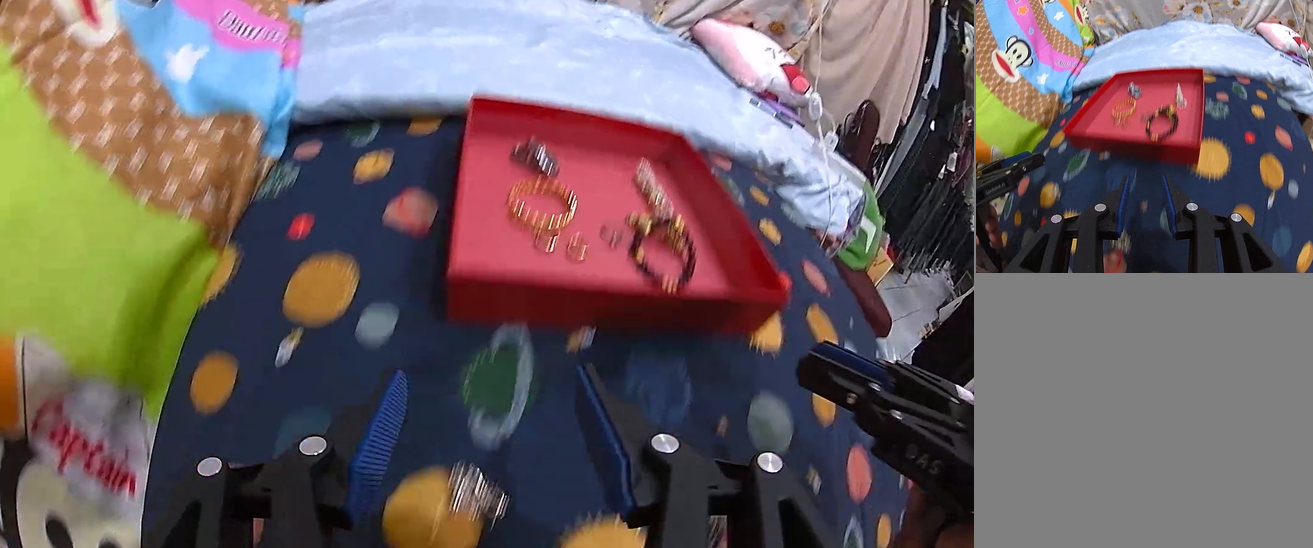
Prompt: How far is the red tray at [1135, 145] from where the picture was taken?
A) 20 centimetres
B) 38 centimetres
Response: A) 20 centimetres

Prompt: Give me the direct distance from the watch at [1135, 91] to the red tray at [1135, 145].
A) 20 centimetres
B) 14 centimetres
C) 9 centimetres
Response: A) 20 centimetres

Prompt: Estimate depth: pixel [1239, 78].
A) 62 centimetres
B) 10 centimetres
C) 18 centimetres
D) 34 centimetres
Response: D) 34 centimetres

